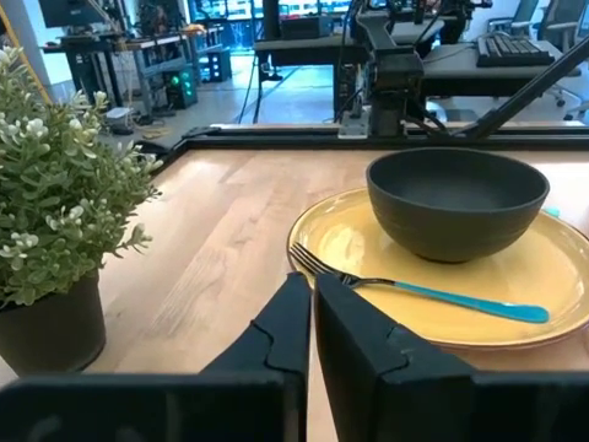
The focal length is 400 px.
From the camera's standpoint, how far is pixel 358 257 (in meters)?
0.378

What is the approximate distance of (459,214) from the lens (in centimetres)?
29.5

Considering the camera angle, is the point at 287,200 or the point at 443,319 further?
the point at 287,200

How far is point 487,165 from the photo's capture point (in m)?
0.394

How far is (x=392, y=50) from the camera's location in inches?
24.12

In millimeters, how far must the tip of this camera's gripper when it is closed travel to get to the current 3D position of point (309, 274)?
241

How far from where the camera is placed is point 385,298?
1.066ft

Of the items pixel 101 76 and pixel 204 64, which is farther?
pixel 204 64

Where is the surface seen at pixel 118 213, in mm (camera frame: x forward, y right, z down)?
(251, -114, -5)

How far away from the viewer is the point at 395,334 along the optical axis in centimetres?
7.0

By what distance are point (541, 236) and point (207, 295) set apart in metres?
0.316

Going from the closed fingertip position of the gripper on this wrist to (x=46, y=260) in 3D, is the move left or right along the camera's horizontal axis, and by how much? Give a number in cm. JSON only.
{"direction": "left", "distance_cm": 12.9}

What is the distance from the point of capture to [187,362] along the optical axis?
28.0 cm

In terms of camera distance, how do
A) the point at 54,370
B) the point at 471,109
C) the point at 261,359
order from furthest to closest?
1. the point at 471,109
2. the point at 54,370
3. the point at 261,359

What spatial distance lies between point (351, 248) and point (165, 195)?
29.2 cm

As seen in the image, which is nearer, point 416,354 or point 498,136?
point 416,354

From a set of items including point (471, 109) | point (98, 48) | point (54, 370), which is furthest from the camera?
point (98, 48)

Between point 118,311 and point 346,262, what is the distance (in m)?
0.207

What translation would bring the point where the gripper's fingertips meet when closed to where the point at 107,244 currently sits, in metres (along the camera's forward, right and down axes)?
(0.110, -0.111, -0.007)

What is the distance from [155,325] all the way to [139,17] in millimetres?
4535

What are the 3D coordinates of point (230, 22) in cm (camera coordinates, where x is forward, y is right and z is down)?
(473.6, -77.7, -237.6)

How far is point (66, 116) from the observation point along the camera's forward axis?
0.723 ft

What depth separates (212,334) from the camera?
0.305 metres

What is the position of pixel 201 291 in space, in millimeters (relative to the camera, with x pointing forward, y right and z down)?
(356, -84, 64)

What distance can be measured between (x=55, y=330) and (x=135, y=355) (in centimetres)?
6.2

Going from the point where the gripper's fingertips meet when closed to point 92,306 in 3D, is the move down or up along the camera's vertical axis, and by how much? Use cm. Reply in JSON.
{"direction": "down", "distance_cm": 4.0}

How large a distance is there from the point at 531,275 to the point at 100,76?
4.483 meters
